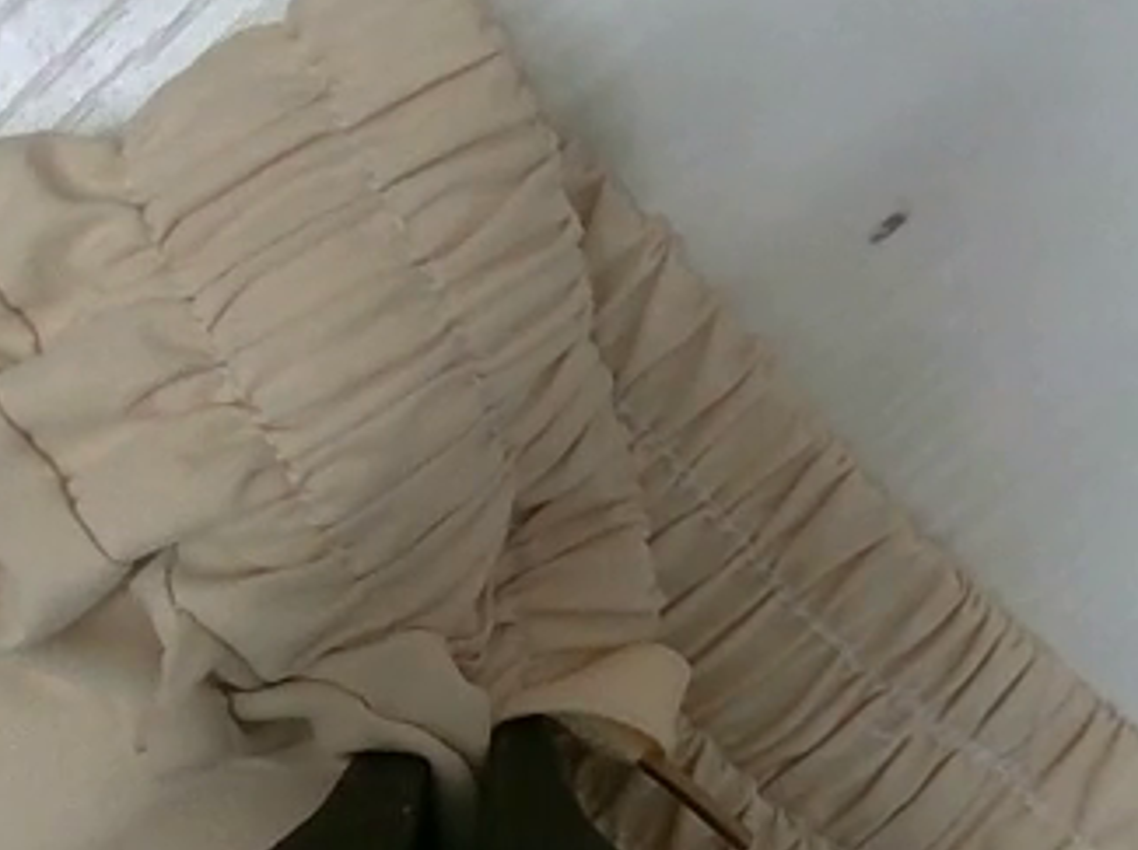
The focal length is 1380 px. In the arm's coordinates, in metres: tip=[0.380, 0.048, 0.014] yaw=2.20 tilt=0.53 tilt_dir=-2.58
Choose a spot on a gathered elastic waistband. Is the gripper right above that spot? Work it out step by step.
Gathered elastic waistband: at (355, 418)
Where the gripper would land: (471, 717)
Gap right in the image ≈ -0.010 m
Gap up in the image ≈ 0.038 m
Image right, in the arm's axes = (cos(yaw), sin(yaw)) = (cos(2.20), sin(2.20)) = (-0.589, 0.808)
Image up, in the arm's axes = (-sin(yaw), cos(yaw)) = (-0.808, -0.589)
Move = gap right × image right + gap up × image up = -0.010 × (-0.589, 0.808) + 0.038 × (-0.808, -0.589) = (-0.025, -0.030) m
New position = tip + move = (0.380, 0.048) + (-0.025, -0.030) = (0.355, 0.018) m
Length of the move = √((-0.025)² + (-0.030)²) = 0.039 m
Lined up (within 0.02 m)? 0.039 ≥ 0.02, so no
